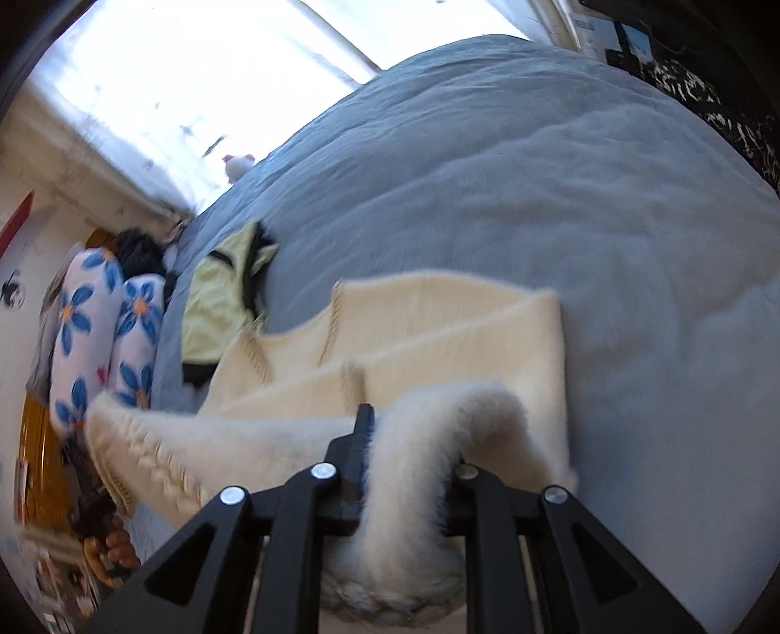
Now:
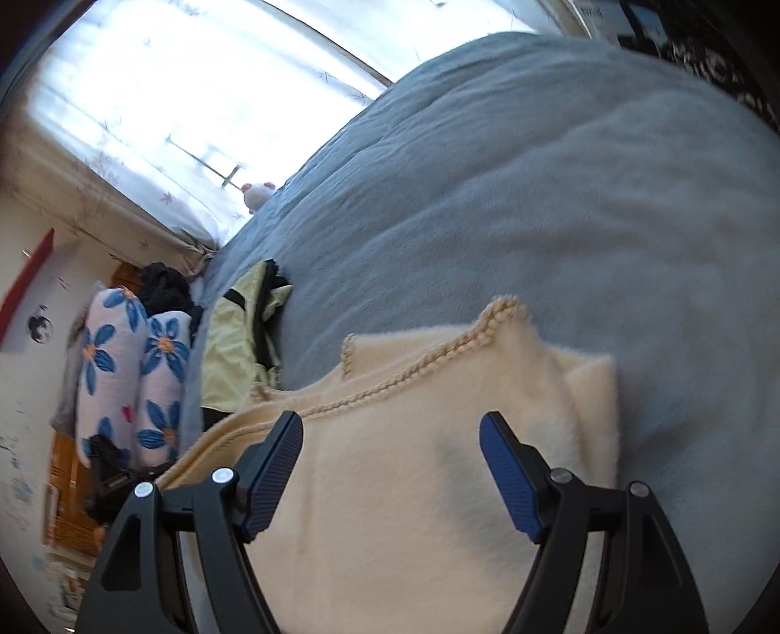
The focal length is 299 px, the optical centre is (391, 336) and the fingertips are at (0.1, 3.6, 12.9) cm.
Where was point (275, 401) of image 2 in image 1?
[264, 343]
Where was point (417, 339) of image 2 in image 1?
[400, 282]
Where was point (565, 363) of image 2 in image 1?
[515, 297]
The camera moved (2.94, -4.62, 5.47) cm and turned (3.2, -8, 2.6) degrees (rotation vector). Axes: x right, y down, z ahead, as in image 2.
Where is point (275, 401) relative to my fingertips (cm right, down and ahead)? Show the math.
Same point in image 1: (264, 343)
Lens distortion: too large to triangulate
Depth ~ 34.8 cm
Right of the camera ~ -14.5 cm
Down from the camera ~ 8.1 cm
From the fingertips = (right, down, depth) - fingertips = (-14.5, 8.1, 34.8) - (0.1, 3.6, 12.9) = (-14.6, 4.5, 21.9) cm
Between the fingers? no
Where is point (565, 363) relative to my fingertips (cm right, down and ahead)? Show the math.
Same point in image 1: (515, 297)
Lens distortion: too large to triangulate
Depth ~ 17.3 cm
Right of the camera ~ 11.5 cm
Down from the camera ~ 1.8 cm
From the fingertips = (right, down, depth) - fingertips = (11.5, 1.8, 17.3) - (0.1, 3.6, 12.9) = (11.4, -1.8, 4.4) cm
Between the fingers? no
